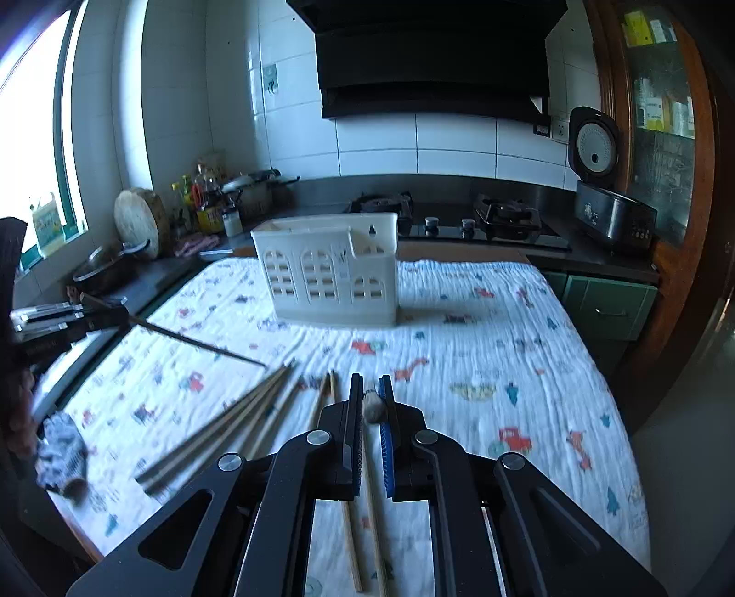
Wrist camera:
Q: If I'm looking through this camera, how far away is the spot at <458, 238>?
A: Around 71.0cm.
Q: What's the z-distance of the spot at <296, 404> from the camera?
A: Looks like 28.6cm.
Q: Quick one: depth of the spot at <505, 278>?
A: Estimated at 48.4cm.
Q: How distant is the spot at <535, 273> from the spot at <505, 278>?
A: About 8.3cm, straight-line.
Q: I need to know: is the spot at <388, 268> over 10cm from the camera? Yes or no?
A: yes
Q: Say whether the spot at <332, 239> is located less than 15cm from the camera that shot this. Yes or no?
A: no
